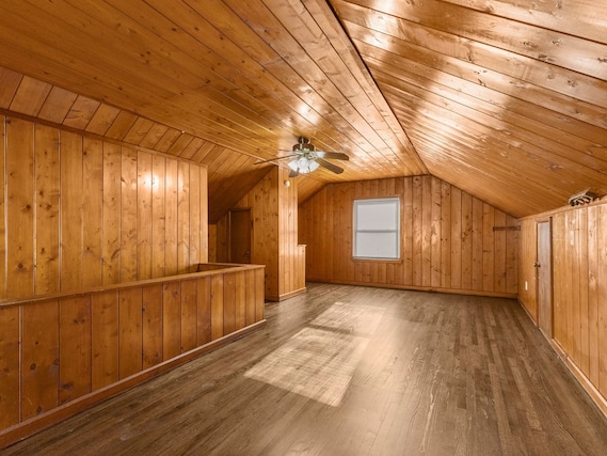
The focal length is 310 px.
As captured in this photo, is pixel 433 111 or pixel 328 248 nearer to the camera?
pixel 433 111

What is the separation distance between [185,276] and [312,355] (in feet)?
5.04

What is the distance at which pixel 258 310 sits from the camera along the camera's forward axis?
13.7 ft

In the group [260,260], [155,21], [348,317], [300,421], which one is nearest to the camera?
[155,21]

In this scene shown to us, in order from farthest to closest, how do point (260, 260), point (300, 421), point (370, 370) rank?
point (260, 260), point (370, 370), point (300, 421)

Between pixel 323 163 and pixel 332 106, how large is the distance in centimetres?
104

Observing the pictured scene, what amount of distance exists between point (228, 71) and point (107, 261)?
98.5 inches

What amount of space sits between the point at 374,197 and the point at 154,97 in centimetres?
532

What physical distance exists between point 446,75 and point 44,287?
369 cm

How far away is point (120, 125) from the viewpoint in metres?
3.24

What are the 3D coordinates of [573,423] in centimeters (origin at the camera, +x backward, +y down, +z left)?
(-206, 130, -179)

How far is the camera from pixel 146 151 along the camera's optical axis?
3.79 metres

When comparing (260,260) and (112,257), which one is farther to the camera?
(260,260)

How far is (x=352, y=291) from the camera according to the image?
260 inches

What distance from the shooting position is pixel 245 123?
3367mm

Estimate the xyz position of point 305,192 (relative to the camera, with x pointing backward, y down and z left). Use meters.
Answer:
(-7.38, -0.83, -0.05)

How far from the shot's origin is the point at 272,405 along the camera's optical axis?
2.28 meters

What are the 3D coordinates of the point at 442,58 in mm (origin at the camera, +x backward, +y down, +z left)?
(-1519, -828, -678)

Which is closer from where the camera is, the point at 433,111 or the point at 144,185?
the point at 433,111

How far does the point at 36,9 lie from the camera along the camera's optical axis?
5.24ft

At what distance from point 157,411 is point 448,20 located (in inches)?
111

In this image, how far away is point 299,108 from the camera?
2913mm

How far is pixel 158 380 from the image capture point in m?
2.68
